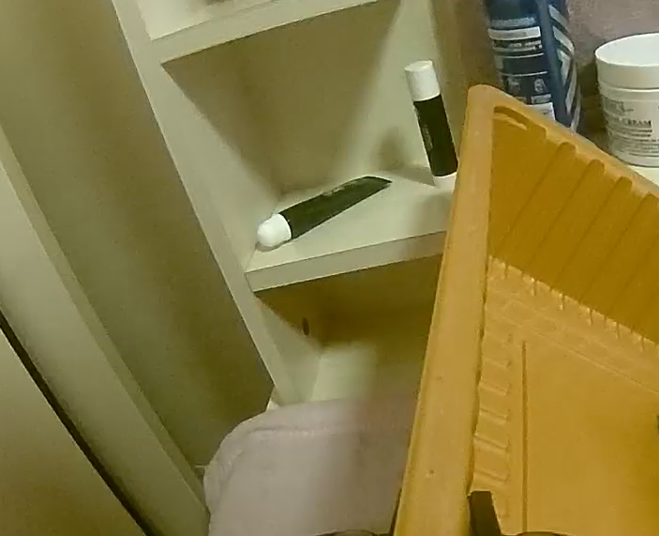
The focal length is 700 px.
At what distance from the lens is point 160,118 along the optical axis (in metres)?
0.329

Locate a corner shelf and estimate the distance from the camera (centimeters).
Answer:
[279, 13], 29.1 centimeters

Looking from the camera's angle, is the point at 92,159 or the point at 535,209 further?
the point at 92,159

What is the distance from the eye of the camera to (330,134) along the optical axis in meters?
0.422

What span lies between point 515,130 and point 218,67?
0.574 feet

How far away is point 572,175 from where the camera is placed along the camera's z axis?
0.292 m

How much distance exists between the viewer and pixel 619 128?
0.329m

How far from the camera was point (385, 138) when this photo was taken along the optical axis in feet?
1.365

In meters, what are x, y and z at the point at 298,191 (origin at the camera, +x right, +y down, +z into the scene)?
(-0.020, -0.048, 0.440)

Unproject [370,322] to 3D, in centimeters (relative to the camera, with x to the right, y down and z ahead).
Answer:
(2.7, 3.6, 45.7)

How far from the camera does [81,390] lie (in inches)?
19.98

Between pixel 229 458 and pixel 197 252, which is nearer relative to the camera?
pixel 229 458

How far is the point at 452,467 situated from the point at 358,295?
33.7 centimetres

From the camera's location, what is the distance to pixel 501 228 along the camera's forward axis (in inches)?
12.04

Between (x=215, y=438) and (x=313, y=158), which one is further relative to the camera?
(x=215, y=438)

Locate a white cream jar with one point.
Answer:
(656, 98)

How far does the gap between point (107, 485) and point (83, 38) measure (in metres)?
0.354

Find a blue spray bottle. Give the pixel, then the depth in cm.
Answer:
[528,13], 30.7 cm

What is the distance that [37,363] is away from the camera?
1.624 feet

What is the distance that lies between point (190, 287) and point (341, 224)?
160mm
